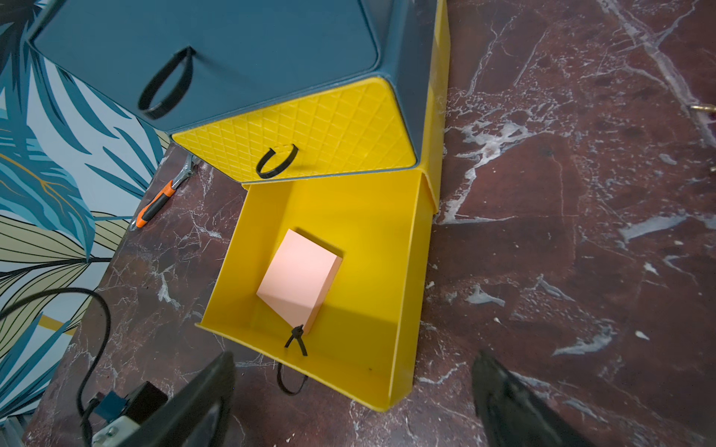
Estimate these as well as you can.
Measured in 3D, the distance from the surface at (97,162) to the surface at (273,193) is 519 mm.
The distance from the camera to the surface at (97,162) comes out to 536 mm.
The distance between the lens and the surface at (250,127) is 171 mm.
